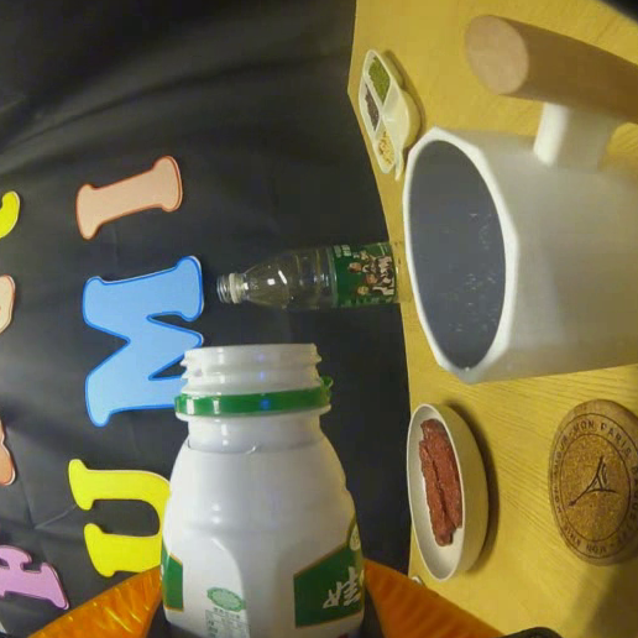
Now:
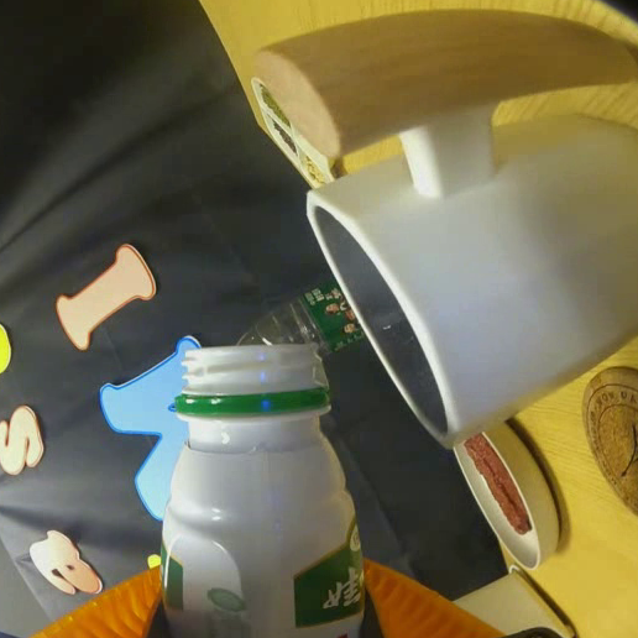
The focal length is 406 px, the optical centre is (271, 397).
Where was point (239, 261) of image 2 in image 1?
[274, 203]
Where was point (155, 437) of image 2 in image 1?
[123, 340]
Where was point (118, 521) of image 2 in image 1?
[55, 414]
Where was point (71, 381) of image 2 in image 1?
[63, 264]
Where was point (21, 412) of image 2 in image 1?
[2, 281]
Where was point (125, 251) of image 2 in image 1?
[165, 162]
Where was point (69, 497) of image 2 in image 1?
[16, 377]
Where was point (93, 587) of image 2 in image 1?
[5, 479]
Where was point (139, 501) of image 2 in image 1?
[83, 400]
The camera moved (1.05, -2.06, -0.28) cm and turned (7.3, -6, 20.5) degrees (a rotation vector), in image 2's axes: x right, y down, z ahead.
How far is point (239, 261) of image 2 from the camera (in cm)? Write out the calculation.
Match in image 1: (274, 203)
Lens distortion: too large to triangulate
Depth by eye ≈ 77.9 cm
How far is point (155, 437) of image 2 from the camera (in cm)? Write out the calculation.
Match in image 1: (123, 340)
Lens distortion: too large to triangulate
Depth by eye ≈ 84.6 cm
